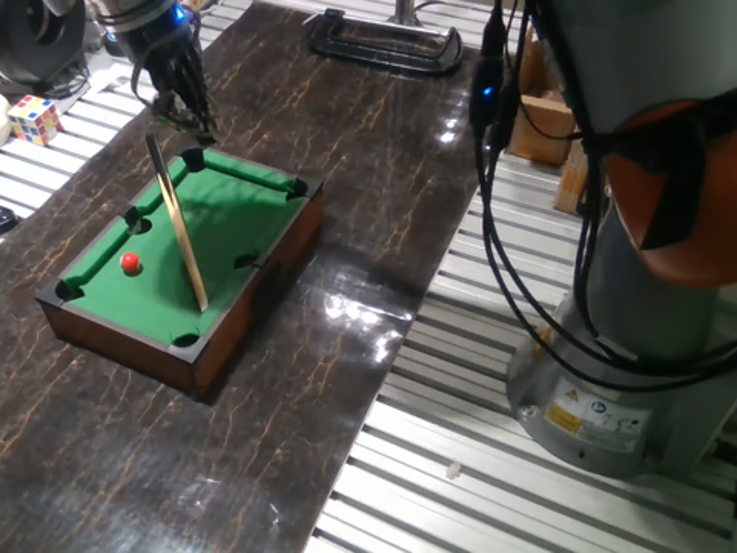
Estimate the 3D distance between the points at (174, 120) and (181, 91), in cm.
3.4
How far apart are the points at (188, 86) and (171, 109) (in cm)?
4.5
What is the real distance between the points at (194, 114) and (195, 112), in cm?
0.3
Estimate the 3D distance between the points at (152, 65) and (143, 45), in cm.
2.3
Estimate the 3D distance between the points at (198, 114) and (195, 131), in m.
0.023
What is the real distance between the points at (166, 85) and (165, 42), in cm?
4.5
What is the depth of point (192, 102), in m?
0.782
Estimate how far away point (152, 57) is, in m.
0.722
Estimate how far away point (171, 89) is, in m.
0.751
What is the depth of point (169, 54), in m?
0.725
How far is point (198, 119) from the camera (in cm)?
80.1
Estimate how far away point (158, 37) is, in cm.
70.9
